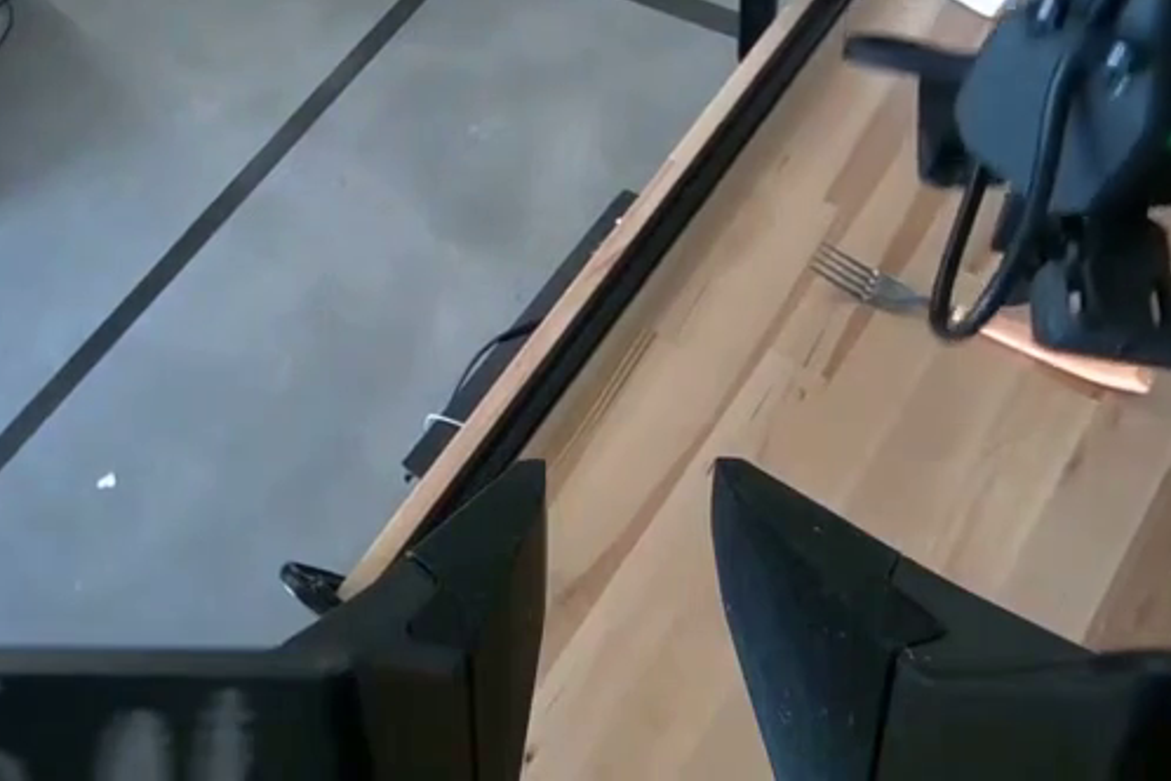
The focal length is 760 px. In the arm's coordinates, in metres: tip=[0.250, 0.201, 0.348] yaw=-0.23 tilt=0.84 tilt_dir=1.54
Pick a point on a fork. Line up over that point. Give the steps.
Fork: pixel (859, 278)
Spot straight below the gripper: (733, 683)
Gap right in the picture ≈ 0.107 m
Gap up in the picture ≈ 0.246 m
Picture right, in the arm's axes = (cos(yaw), sin(yaw)) = (cos(-0.23), sin(-0.23)) = (0.974, -0.228)
Picture up, in the arm's axes = (-sin(yaw), cos(yaw)) = (0.228, 0.974)
Move = gap right × picture right + gap up × picture up = 0.107 × (0.974, -0.228) + 0.246 × (0.228, 0.974) = (0.160, 0.215) m
Goal = tip + move = (0.250, 0.201) + (0.160, 0.215) = (0.410, 0.416) m
Distance to move = √(0.160² + 0.215²) = 0.268 m
Lined up before the move (within 0.02 m)? 0.268 ≥ 0.02, so no
